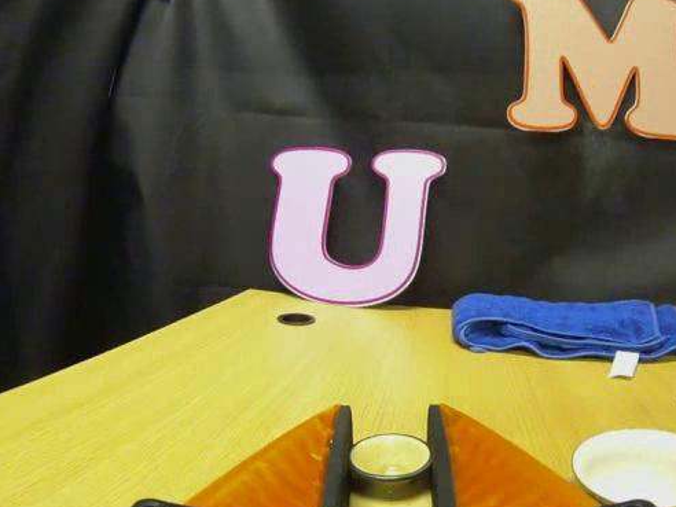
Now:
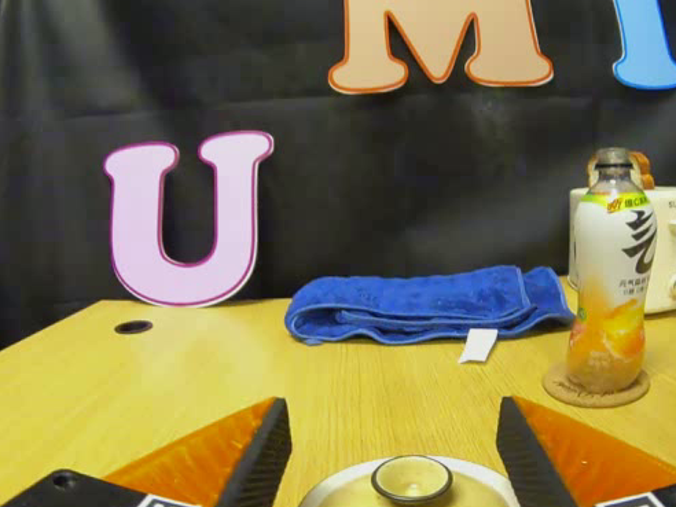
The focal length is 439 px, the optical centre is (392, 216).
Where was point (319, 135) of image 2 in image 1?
[489, 162]
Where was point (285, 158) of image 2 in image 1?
[453, 179]
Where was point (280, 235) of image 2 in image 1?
[439, 249]
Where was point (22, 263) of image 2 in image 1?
[178, 245]
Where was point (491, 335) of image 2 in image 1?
[633, 358]
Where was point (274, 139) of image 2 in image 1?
[446, 161]
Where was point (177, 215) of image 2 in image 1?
[343, 219]
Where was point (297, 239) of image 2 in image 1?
[453, 255]
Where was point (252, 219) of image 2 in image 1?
[418, 231]
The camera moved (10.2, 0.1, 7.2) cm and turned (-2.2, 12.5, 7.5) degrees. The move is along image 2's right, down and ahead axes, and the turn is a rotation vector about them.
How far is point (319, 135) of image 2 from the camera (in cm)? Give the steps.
In image 1: (489, 162)
Lens distortion: too large to triangulate
Depth by eye ≈ 66.3 cm
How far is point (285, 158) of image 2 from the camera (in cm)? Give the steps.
In image 1: (453, 179)
Lens distortion: too large to triangulate
Depth by eye ≈ 67.1 cm
